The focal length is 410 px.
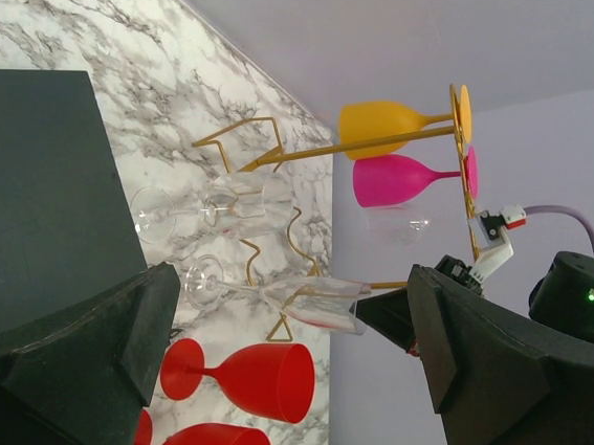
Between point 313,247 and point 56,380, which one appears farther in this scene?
point 313,247

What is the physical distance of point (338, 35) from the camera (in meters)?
0.65

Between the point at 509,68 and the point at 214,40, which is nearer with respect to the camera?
the point at 214,40

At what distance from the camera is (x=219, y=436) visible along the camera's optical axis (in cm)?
35.9

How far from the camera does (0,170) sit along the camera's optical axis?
1.046 ft

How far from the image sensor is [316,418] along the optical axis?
0.82m

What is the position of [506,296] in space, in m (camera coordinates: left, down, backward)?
(-0.399, 0.142, -0.765)

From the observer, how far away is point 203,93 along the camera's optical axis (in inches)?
23.44

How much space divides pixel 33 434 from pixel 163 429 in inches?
18.78

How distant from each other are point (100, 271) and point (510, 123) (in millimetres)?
801

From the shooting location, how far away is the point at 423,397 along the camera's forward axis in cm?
80.3

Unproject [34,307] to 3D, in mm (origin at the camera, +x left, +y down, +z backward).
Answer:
(211, 68, -333)

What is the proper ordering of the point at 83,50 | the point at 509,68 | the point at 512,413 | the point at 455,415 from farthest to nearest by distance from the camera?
the point at 509,68 → the point at 83,50 → the point at 455,415 → the point at 512,413

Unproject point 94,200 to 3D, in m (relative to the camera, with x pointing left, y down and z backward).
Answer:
(0.188, -0.020, -0.386)

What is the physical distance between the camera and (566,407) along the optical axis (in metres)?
0.06

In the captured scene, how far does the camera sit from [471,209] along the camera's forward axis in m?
0.51

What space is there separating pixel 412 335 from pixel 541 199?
1.778 feet

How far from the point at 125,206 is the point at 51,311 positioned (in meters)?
0.12

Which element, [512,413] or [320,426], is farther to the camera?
[320,426]

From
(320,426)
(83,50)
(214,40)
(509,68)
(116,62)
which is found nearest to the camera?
(83,50)

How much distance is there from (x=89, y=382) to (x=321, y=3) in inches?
23.79

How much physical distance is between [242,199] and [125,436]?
0.30 meters

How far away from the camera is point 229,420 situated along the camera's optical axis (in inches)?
23.32
